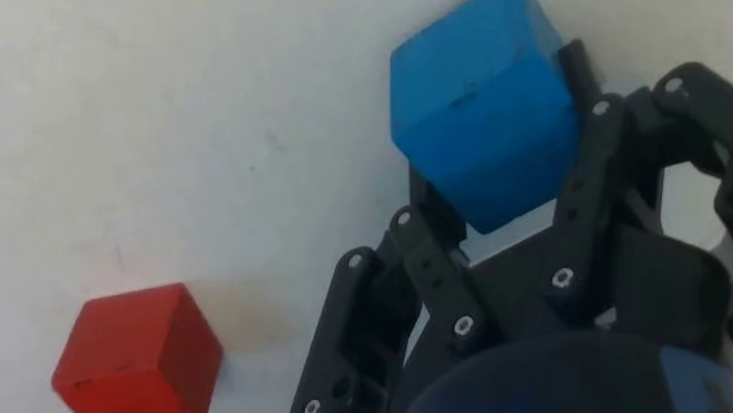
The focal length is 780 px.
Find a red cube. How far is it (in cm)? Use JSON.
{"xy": [136, 372], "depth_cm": 33.0}
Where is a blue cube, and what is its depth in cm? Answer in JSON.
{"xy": [484, 119], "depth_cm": 22.3}
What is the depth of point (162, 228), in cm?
34.4
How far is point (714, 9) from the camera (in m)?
0.280
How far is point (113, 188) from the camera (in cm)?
33.0
